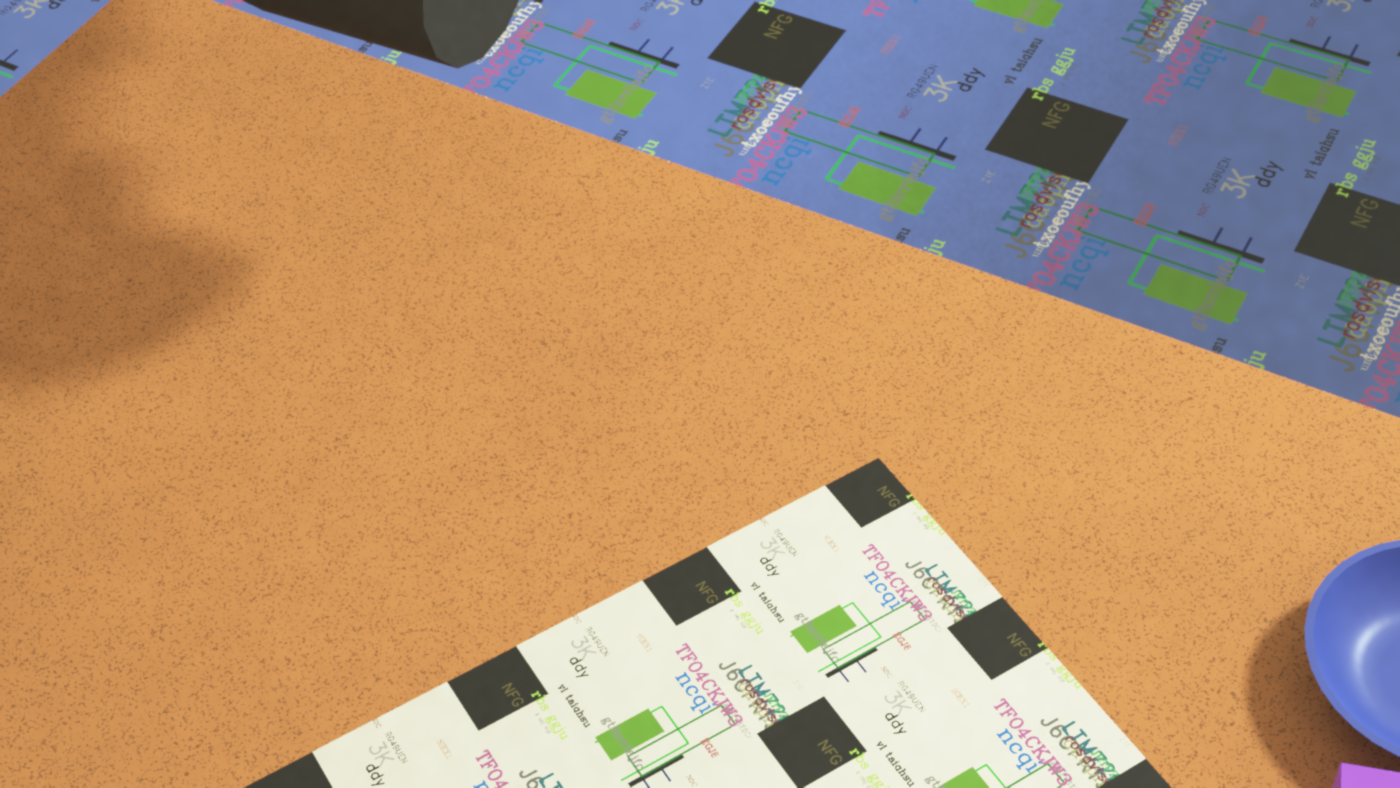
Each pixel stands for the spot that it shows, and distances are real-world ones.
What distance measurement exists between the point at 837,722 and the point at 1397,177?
142.6 cm

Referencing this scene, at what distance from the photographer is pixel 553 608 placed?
31.19 inches

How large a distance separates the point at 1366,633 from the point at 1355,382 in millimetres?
1125

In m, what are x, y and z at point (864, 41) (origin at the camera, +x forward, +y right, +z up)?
(2.167, 0.170, 0.363)

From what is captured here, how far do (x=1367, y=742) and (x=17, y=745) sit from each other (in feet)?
1.584

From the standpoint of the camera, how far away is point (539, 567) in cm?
80.5

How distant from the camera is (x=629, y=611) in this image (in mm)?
789

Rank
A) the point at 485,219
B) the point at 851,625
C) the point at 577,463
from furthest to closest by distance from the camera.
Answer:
the point at 485,219
the point at 577,463
the point at 851,625

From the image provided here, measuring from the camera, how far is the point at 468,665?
77.7 centimetres

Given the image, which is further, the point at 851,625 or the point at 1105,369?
the point at 1105,369

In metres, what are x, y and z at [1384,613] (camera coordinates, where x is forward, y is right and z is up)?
(0.767, 0.250, -0.080)

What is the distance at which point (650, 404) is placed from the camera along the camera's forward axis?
0.857 metres

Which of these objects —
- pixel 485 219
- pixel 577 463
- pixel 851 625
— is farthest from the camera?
pixel 485 219

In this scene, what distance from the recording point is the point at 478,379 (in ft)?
2.856

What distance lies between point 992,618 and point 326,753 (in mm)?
248

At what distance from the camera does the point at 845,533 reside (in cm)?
80.9

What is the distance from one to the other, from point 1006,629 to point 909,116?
4.477 feet

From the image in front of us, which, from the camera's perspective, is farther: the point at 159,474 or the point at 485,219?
the point at 485,219

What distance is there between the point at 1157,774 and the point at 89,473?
433 mm

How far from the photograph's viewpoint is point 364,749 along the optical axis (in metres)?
0.755

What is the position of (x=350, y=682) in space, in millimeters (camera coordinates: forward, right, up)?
(775, -129, -106)

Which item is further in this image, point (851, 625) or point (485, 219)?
point (485, 219)

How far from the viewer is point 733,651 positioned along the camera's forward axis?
0.775m
